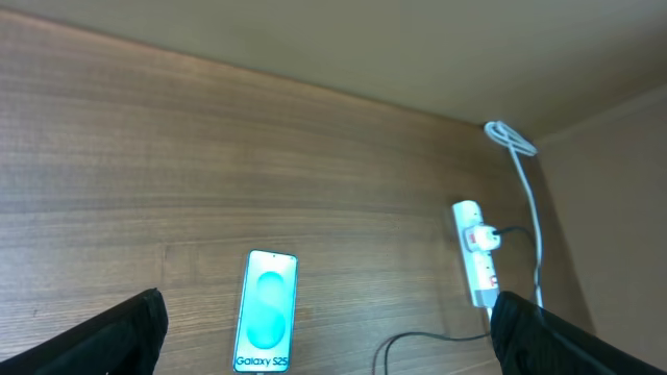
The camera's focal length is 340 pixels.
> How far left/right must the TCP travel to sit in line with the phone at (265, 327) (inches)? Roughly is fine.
3 to the left
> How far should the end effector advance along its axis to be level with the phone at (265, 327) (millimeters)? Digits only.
230
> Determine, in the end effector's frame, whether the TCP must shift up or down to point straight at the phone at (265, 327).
down
